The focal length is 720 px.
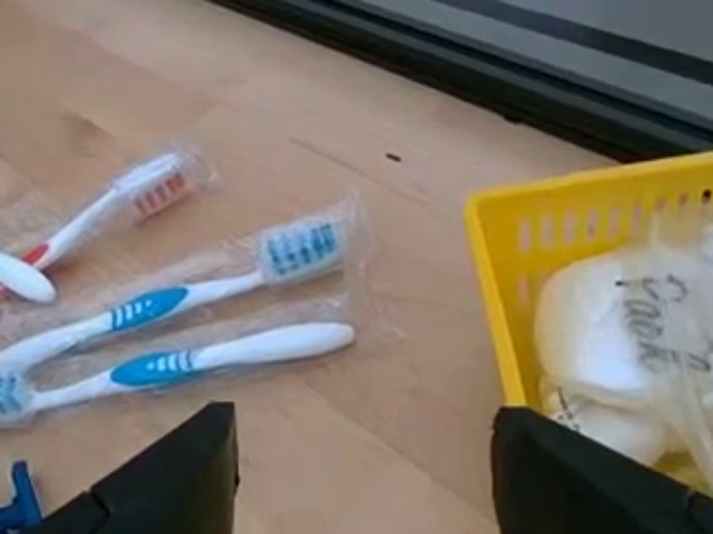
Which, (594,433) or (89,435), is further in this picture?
(89,435)

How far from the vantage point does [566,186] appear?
0.752 ft

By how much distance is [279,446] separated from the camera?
0.808 feet

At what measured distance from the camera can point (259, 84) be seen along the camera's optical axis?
37.8cm

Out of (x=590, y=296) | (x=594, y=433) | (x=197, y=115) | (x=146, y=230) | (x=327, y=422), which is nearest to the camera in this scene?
(x=594, y=433)

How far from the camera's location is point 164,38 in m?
0.422

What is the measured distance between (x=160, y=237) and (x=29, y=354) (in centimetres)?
7.7

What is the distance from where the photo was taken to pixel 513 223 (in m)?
0.234

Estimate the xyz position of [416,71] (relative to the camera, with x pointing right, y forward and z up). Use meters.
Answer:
(0.028, 0.359, 0.095)

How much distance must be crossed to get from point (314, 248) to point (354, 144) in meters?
0.077

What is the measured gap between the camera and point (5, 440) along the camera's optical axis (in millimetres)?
260

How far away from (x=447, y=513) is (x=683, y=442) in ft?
0.247

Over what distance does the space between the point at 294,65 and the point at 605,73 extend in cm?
140.7

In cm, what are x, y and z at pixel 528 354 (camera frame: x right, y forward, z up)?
(5.4, 23.1, -2.8)

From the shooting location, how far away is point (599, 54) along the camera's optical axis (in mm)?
1677

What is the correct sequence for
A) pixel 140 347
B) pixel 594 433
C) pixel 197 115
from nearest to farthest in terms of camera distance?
1. pixel 594 433
2. pixel 140 347
3. pixel 197 115

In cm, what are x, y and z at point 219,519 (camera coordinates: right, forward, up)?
(-1.7, 8.7, -3.2)

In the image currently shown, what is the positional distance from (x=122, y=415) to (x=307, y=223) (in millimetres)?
104

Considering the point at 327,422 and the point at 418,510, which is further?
the point at 327,422

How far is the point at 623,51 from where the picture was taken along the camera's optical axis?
1671 mm

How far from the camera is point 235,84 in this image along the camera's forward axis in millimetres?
381

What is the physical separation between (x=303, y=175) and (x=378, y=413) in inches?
5.04

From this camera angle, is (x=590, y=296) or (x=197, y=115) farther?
(x=197, y=115)
